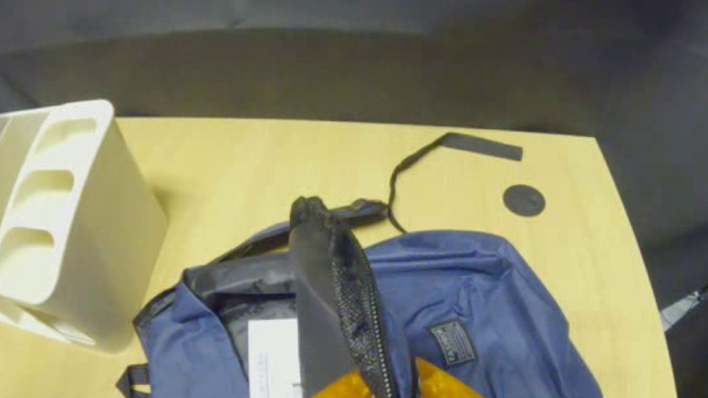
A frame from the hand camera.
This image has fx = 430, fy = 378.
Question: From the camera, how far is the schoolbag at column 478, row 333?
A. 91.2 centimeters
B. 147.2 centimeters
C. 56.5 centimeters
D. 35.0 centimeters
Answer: D. 35.0 centimeters

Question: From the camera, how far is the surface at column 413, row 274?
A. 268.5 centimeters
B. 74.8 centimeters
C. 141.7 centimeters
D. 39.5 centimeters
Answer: D. 39.5 centimeters

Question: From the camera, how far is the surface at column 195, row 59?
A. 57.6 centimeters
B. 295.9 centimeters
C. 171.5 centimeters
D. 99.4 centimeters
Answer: A. 57.6 centimeters

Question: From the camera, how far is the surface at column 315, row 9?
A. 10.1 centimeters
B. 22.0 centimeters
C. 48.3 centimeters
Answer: C. 48.3 centimeters

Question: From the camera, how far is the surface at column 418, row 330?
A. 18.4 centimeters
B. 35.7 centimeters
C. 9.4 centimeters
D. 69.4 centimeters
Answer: B. 35.7 centimeters

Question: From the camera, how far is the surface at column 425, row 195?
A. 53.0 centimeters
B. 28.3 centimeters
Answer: A. 53.0 centimeters

